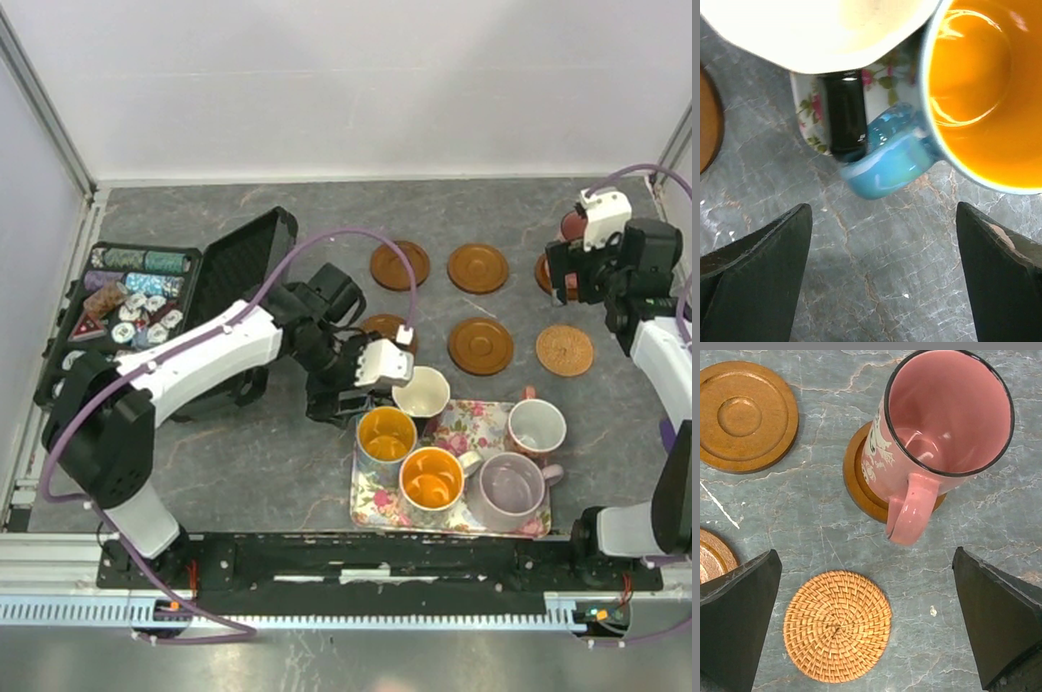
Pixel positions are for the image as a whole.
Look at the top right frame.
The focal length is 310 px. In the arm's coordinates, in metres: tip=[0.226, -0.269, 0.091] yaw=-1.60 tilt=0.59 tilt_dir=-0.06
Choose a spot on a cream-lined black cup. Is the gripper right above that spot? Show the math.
Cream-lined black cup: at (814, 29)
Where the gripper would land: (881, 165)
Gap right in the picture ≈ -0.020 m
Gap up in the picture ≈ 0.075 m
Picture right, in the arm's axes = (cos(yaw), sin(yaw)) = (cos(-1.60), sin(-1.60)) = (-0.029, -1.000)
Picture up, in the arm's axes = (-sin(yaw), cos(yaw)) = (1.000, -0.029)
Move = gap right * picture right + gap up * picture up = -0.020 * (-0.029, -1.000) + 0.075 * (1.000, -0.029) = (0.076, 0.018) m
Target = tip + move = (0.226, -0.269) + (0.076, 0.018) = (0.302, -0.251) m
Length of the move = sqrt(0.076^2 + 0.018^2) = 0.078 m
Lined up (within 0.02 m)? 0.078 >= 0.02, so no
